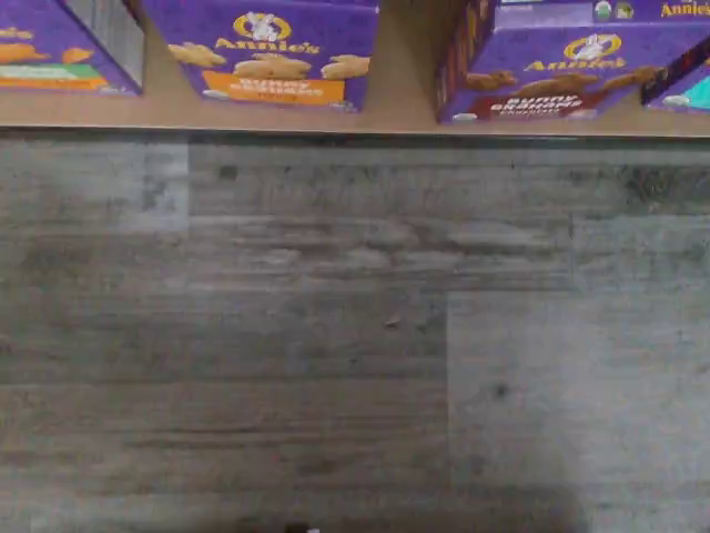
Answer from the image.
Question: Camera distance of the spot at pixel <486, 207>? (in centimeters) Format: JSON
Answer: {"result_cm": 65.7}

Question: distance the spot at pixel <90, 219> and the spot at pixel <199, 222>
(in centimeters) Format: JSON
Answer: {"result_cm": 10.0}

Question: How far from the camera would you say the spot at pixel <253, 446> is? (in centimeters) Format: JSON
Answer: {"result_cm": 63.2}

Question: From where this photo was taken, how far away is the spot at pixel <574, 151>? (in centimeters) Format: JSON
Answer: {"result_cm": 66.4}

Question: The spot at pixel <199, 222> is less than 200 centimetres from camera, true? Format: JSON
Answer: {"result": true}

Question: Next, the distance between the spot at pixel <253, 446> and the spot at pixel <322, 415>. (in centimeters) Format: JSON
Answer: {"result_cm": 7.0}

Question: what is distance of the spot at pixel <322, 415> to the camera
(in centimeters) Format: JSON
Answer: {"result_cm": 63.7}

